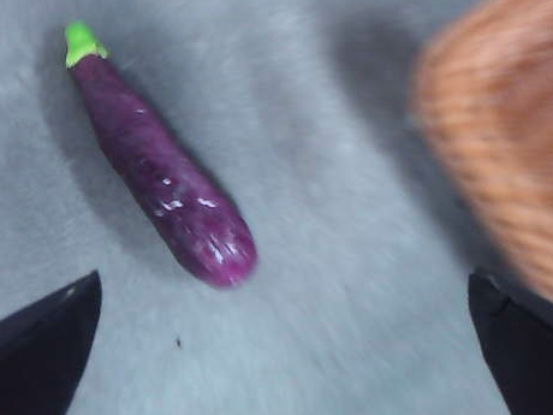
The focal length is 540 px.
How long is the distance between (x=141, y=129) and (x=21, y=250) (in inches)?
3.58

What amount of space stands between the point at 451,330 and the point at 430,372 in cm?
2.8

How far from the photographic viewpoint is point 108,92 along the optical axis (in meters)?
0.29

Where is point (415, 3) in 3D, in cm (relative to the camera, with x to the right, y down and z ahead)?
(9.6, -14.1, 36.9)

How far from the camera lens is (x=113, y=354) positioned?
0.29 m

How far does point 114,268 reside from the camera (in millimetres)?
303

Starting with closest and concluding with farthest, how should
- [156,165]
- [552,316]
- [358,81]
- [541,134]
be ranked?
[552,316], [156,165], [541,134], [358,81]

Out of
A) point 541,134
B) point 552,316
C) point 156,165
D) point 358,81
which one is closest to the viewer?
point 552,316

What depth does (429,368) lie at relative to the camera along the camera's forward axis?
32.6cm

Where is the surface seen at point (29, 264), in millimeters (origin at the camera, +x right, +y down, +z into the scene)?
(-130, 30, 294)

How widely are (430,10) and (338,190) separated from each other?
0.15m

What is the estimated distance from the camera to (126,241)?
1.007ft

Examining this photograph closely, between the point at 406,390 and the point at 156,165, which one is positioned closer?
the point at 156,165

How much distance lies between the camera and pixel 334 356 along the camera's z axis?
0.32 m

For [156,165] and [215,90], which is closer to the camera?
[156,165]

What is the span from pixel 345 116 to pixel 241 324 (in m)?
0.14

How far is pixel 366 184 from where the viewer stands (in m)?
0.34

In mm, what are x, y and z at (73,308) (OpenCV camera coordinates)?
(-42, 21, 116)

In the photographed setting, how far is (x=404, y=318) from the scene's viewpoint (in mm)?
329

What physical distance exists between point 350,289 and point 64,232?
0.541ft

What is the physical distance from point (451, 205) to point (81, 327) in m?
0.28

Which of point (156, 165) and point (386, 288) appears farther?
point (386, 288)

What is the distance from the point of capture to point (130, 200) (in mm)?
311
